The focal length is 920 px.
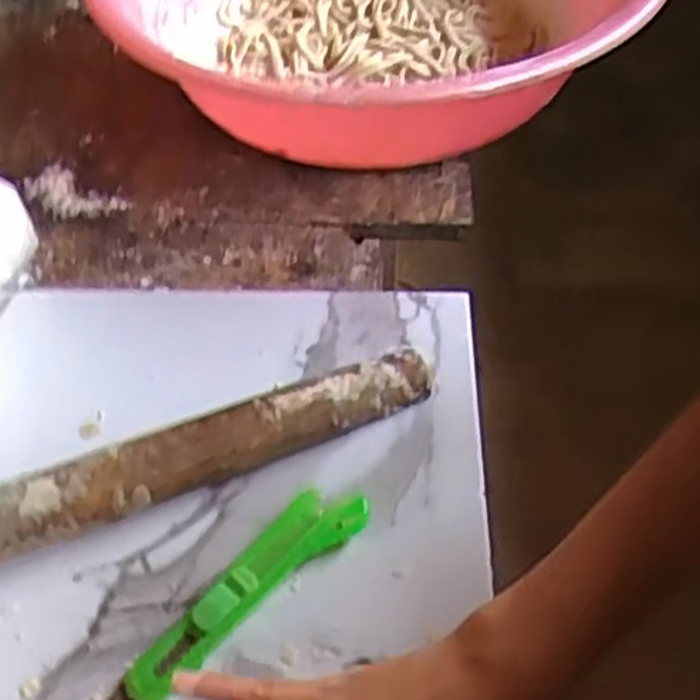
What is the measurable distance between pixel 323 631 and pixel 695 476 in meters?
0.185

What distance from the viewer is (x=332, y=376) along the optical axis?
0.511 metres

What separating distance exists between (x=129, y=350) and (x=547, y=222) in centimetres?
100.6

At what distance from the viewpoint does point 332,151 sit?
0.622 meters

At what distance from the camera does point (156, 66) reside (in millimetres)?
570

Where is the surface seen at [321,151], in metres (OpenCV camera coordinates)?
(-0.020, -0.136, 0.626)

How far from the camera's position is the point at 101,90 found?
28.20 inches

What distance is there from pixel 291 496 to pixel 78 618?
0.397 ft

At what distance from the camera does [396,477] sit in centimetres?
50.2

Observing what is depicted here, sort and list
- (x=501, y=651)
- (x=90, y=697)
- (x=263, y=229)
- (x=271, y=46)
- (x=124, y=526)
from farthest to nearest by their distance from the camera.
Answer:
(x=271, y=46) > (x=263, y=229) > (x=124, y=526) > (x=90, y=697) > (x=501, y=651)

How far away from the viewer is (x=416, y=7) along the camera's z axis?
0.754 m

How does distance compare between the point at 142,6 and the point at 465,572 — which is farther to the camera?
the point at 142,6

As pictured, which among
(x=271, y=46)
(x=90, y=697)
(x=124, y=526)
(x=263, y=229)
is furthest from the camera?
(x=271, y=46)

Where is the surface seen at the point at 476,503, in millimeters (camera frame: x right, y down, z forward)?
(65, 79, 492)

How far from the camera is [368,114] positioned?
0.546m

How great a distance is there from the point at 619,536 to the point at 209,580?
0.654ft

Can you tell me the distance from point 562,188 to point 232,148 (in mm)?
816

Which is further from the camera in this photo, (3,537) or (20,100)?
(20,100)

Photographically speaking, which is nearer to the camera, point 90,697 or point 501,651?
point 501,651

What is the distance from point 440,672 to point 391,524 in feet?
0.359

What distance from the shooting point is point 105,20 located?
1.983ft

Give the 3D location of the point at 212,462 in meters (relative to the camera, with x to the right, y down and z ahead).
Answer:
(-0.072, 0.058, 0.480)

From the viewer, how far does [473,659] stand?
37.9 cm
